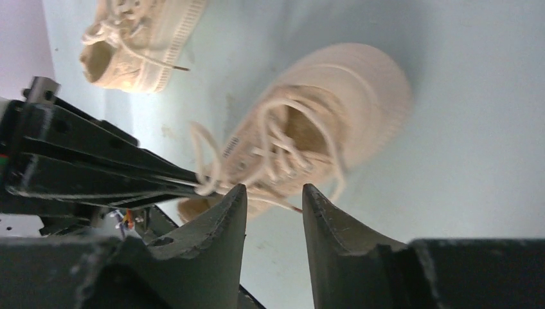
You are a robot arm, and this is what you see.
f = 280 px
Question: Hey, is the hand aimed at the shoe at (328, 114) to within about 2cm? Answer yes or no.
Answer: no

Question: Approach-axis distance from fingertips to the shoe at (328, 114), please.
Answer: 68mm

